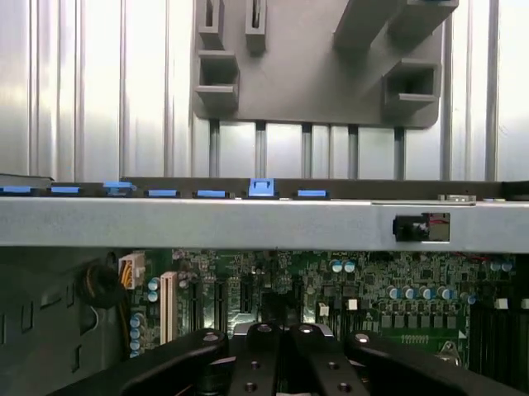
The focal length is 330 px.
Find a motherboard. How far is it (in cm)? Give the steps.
Location: (414, 297)
Edge pixels: (130, 300), (471, 309)
Size in the image = sqrt((471 - 130)^2 + (309 - 300)^2) = 341 px
Physical size ≈ 27.6 cm
Depth = focal length * physical size / size in the image = 330 * 27.6 / 341 = 26.7 cm
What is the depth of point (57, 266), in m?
0.185
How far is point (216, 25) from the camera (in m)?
0.252
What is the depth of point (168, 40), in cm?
27.9
